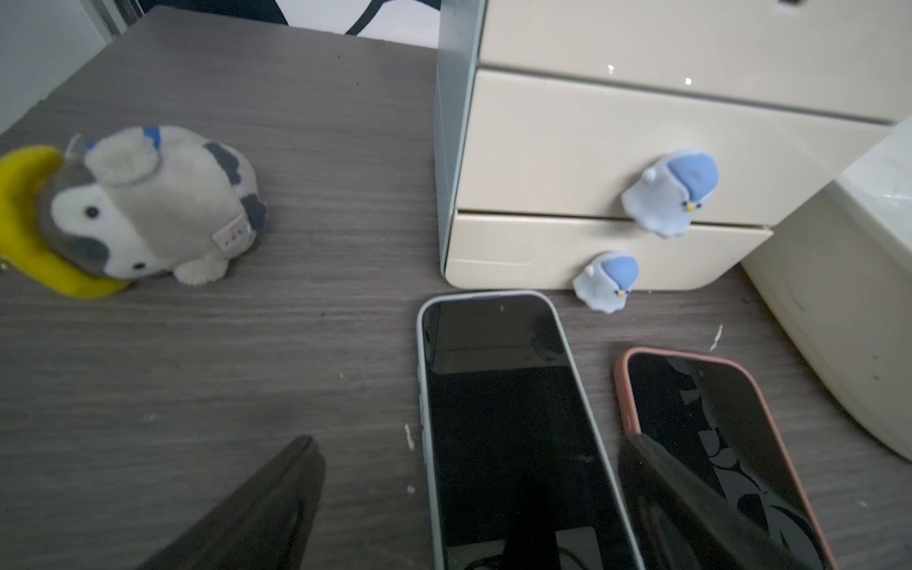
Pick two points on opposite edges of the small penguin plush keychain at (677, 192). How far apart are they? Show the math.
Physical span ~ 2.3 cm
Edges: (650, 166), (696, 211)
Span in pixels = sqrt((696 - 650)**2 + (211 - 166)**2) = 64 px
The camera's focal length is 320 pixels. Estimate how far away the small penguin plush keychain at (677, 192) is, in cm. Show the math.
Depth = focal length * physical span / span in pixels = 320 * 2.3 / 64 = 11.5 cm
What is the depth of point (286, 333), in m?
0.148
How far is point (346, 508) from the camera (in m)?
0.116
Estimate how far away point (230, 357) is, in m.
0.138
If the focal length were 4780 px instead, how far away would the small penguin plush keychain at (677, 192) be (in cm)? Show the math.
Depth = focal length * physical span / span in pixels = 4780 * 2.3 / 64 = 171.8 cm
